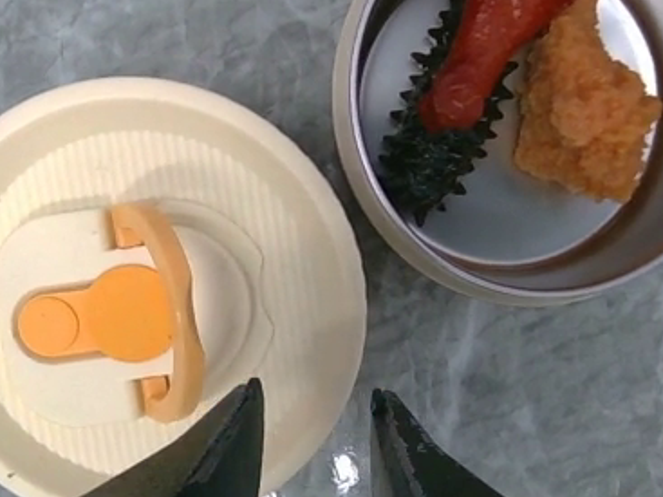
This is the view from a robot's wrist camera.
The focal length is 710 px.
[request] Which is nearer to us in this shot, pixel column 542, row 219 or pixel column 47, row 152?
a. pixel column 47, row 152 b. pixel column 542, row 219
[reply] a
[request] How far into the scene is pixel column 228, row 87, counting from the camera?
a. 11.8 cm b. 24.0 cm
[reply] b
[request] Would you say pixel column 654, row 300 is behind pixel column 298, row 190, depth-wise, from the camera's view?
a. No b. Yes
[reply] b
